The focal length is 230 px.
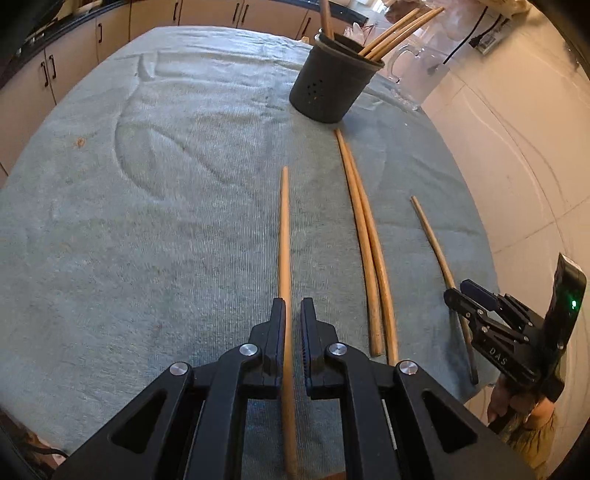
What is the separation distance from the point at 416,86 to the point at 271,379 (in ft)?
1.90

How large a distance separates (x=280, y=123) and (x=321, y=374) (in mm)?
227

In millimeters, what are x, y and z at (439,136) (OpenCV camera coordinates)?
(331, -248, 393)

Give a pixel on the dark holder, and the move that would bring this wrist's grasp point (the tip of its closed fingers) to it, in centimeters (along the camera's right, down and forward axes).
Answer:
[332,86], offset (4.1, -20.3, 6.4)

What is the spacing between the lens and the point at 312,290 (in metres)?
0.15

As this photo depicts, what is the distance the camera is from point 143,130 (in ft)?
0.51

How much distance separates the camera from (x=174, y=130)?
16.8 centimetres

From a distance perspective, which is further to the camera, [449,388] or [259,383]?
[449,388]

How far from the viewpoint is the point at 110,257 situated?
113mm

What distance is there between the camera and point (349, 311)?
15.7 cm

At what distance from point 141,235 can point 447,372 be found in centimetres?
29.6

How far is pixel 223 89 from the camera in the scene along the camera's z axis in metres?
0.21

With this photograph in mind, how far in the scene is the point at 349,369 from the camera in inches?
2.68

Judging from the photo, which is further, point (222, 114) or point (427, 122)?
point (427, 122)

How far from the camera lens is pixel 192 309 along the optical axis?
12.2 centimetres

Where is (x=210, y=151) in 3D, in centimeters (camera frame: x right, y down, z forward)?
(-7.0, -7.9, 17.1)

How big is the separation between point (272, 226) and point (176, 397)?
0.425 ft

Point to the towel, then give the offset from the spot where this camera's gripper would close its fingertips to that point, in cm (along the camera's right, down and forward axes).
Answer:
[147,221], offset (-10.0, -5.2, 0.1)

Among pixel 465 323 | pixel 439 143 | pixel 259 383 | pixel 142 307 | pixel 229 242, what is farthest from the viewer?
pixel 439 143
